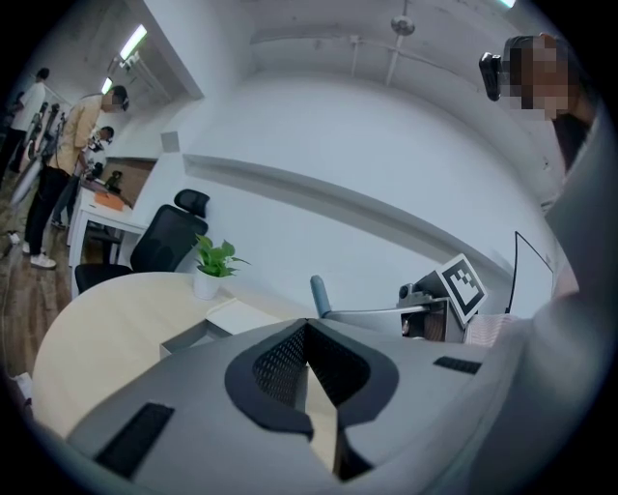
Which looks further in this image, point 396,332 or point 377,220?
point 377,220

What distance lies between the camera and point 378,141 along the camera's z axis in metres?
0.847

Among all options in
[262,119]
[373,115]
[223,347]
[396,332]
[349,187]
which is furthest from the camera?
[262,119]

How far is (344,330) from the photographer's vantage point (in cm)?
8.7

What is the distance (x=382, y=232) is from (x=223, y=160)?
51.96 inches

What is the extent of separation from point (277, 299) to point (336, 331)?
0.817 meters

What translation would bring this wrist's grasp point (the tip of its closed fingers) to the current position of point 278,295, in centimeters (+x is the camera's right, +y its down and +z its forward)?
(-19.2, 27.5, 80.9)

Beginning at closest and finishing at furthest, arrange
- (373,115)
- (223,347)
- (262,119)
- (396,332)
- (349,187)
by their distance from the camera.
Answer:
(223,347)
(396,332)
(349,187)
(373,115)
(262,119)

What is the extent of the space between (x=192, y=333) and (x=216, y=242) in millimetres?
930

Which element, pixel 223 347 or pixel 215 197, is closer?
pixel 223 347

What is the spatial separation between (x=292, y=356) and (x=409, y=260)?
41.95 inches

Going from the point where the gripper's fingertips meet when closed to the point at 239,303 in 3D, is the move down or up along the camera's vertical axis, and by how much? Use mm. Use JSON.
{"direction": "down", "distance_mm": 115}

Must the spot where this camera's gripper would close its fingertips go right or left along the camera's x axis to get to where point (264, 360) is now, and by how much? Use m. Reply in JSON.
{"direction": "left", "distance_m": 0.029}

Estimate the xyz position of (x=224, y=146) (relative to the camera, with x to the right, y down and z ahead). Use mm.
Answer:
(-675, -815, 971)

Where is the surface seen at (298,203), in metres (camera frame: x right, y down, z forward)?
(-0.054, -0.291, 0.986)

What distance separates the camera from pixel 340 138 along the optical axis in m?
0.874

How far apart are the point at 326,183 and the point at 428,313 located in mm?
854

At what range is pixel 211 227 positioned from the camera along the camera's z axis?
102.2cm

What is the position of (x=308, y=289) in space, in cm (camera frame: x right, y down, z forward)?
(1.2, 28.3, 90.9)

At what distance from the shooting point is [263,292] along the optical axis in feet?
2.766

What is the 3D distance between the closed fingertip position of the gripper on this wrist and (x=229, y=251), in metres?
0.467

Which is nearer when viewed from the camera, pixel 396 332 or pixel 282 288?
pixel 396 332

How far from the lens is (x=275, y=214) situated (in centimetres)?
99.2

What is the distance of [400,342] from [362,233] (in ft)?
3.033

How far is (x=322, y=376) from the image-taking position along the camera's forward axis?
3.30 inches

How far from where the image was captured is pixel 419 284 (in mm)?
159

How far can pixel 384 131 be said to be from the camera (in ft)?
2.819
